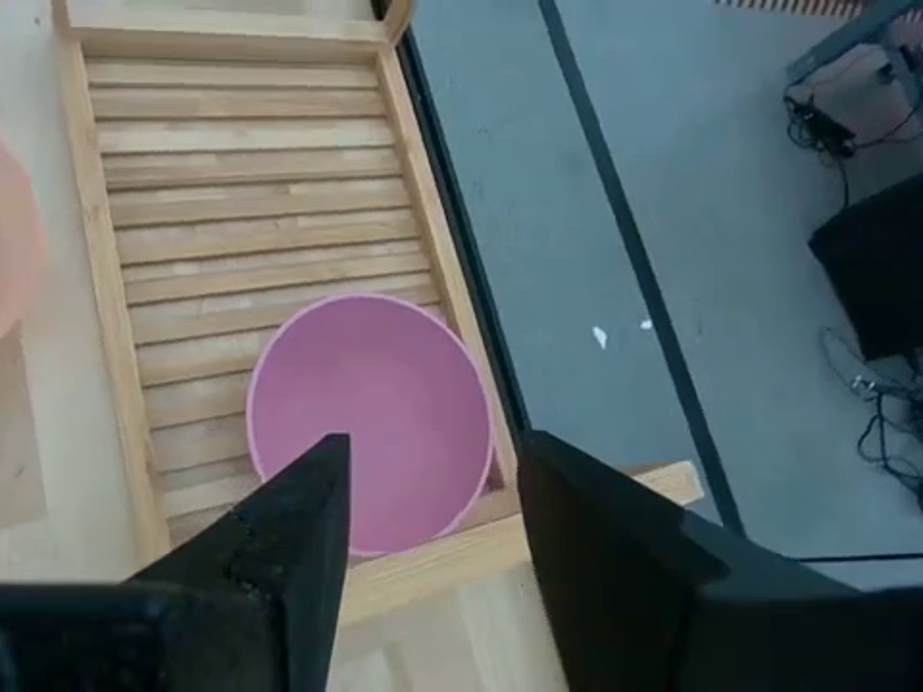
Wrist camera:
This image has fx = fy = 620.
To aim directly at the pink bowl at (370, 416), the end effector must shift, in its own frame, down.
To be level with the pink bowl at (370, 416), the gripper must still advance 10.8 in.
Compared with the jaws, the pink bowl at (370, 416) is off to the left.
